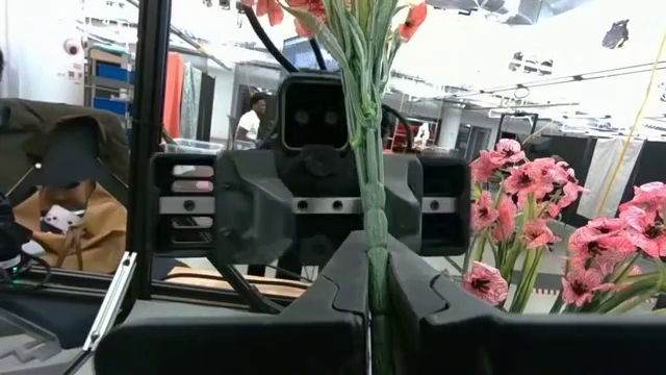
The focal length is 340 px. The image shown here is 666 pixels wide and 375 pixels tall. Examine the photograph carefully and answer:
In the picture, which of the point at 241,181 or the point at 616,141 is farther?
the point at 616,141

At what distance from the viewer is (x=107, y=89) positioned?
11.487 ft

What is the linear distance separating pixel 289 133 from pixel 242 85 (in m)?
4.322

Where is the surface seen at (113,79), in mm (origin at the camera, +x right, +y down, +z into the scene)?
(-2352, -1162, 3508)

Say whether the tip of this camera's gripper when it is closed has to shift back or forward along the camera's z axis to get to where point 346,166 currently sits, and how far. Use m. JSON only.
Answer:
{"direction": "forward", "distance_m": 0.086}

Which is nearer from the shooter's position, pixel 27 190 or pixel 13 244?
pixel 13 244

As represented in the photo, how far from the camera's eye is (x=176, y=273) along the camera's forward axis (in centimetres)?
69.2

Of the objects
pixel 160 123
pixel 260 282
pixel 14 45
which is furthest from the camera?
pixel 14 45

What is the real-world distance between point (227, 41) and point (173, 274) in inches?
163.31

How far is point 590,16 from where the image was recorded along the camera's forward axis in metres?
4.112

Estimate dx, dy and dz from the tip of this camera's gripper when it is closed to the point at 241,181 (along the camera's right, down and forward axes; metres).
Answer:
(-0.059, -0.023, 0.061)

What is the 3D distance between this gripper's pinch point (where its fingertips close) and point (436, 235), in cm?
10.6

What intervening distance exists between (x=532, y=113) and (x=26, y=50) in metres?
5.595

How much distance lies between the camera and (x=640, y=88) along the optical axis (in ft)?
13.680

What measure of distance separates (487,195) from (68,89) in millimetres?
4083

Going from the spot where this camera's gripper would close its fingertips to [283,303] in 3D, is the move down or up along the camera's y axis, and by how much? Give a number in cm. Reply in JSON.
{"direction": "down", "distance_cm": 20.1}

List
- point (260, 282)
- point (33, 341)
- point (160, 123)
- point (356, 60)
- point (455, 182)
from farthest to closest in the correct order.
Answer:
point (33, 341), point (260, 282), point (160, 123), point (455, 182), point (356, 60)

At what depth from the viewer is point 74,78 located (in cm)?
323.2

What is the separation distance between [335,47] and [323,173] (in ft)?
0.303

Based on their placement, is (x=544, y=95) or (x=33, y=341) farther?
(x=544, y=95)

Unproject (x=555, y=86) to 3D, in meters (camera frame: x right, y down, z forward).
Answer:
(2.893, -1.369, 4.427)

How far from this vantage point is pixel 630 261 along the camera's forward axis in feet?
0.720

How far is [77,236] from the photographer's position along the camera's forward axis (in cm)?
115.4

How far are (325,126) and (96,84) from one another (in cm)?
422.5

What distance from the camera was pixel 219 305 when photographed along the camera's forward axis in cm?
61.8

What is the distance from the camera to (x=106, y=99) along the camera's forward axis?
3.501m

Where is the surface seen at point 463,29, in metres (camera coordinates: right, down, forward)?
(1.657, -2.103, 4.384)
